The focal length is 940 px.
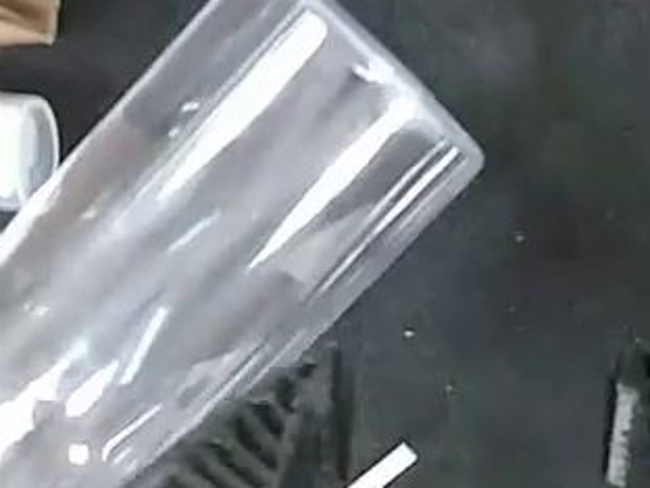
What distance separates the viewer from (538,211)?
14.8 centimetres

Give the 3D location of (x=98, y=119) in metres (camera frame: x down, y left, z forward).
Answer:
(-0.020, 0.036, 0.159)

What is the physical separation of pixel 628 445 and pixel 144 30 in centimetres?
10.0

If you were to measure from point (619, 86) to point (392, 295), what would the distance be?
4.9 cm

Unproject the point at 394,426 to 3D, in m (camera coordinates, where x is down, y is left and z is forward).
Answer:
(0.030, -0.011, 0.155)

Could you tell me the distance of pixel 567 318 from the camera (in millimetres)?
149

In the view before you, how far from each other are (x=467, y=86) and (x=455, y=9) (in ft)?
0.040

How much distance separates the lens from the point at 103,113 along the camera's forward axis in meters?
0.159

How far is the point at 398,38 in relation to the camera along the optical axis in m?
0.151

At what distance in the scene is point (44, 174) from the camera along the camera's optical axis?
158mm

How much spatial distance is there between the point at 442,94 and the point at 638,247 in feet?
0.129

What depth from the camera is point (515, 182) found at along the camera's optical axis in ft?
0.488

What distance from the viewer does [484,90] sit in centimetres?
14.9

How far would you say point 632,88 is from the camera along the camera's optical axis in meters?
0.145

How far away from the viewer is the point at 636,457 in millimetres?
104

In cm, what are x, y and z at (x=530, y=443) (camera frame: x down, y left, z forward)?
(3.3, -3.3, 15.1)
